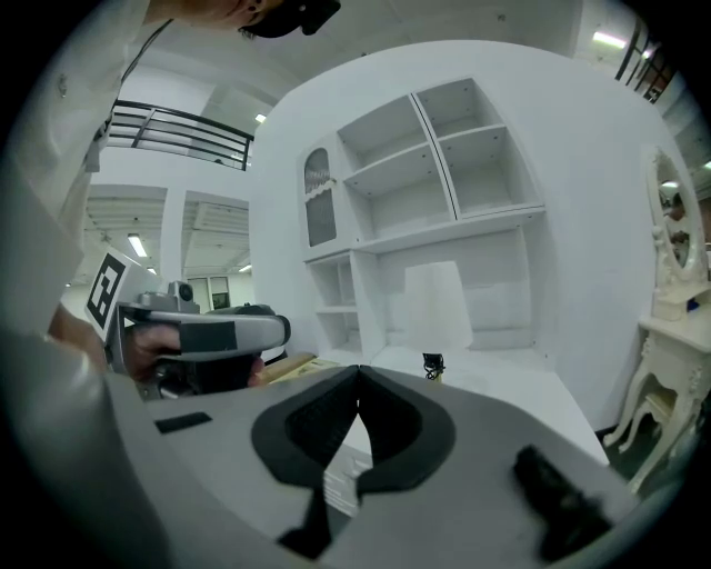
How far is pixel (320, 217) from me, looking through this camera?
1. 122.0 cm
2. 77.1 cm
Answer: 2
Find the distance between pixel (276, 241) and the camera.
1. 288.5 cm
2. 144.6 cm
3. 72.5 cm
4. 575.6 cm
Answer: 2
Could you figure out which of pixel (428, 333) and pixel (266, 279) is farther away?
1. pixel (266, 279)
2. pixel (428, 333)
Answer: 1
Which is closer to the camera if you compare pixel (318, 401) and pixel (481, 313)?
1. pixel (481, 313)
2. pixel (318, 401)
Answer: 2
